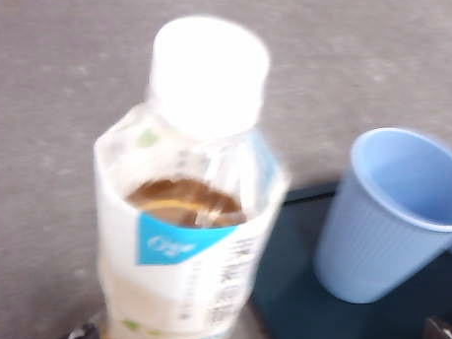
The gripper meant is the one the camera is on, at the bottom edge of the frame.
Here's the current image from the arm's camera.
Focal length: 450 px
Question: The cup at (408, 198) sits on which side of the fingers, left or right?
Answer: right

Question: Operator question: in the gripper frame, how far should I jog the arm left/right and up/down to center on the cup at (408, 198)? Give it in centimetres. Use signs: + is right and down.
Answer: 10.1, 2.1

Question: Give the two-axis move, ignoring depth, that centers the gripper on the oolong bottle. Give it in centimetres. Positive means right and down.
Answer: -2.2, -3.8

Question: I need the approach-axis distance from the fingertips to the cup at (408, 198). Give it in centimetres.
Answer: 19.9

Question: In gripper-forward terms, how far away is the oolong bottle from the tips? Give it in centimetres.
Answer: 1.9

